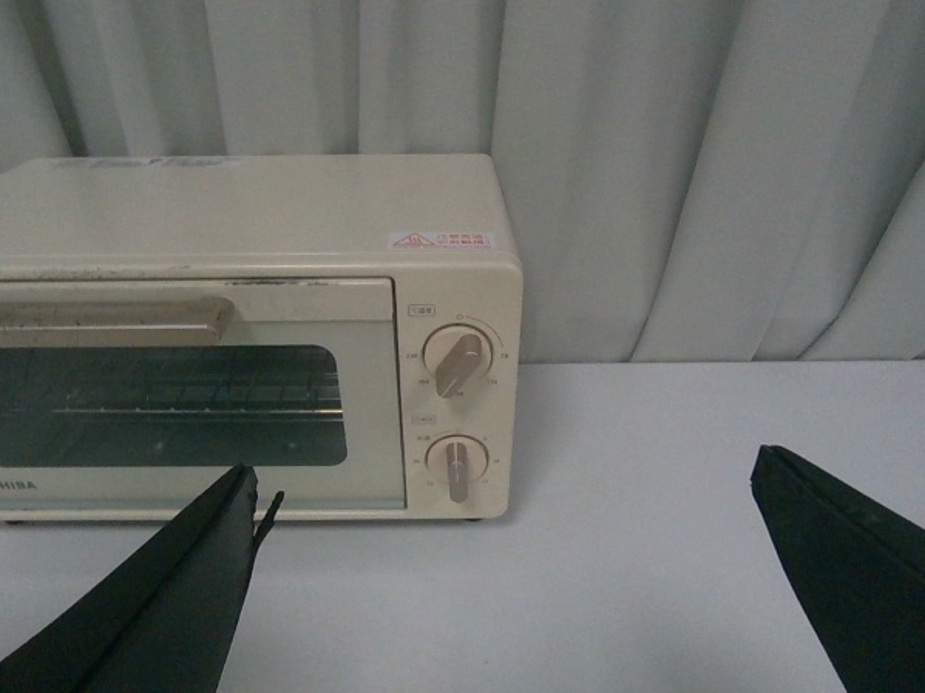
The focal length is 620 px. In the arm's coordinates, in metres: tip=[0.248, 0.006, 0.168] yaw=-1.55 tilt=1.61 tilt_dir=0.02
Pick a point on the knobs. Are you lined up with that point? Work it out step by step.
Knobs: pixel (459, 365)
Spot straight below the gripper: below the image
Error right in the image ≈ 0.004 m
Error up in the image ≈ 0.185 m
Image right, in the arm's axes = (cos(yaw), sin(yaw)) = (cos(-1.55), sin(-1.55)) = (0.021, -1.000)
Image up, in the arm's axes = (-sin(yaw), cos(yaw)) = (1.000, 0.021)
Move = error right · image right + error up · image up = 0.004 · (0.021, -1.000) + 0.185 · (1.000, 0.021) = (0.185, 0.000) m
Target = tip + move = (0.248, 0.006) + (0.185, 0.000) = (0.433, 0.006) m
Length of the move = √(0.185² + 0.000²) = 0.185 m
Lined up (within 0.02 m)? 0.185 ≥ 0.02, so no
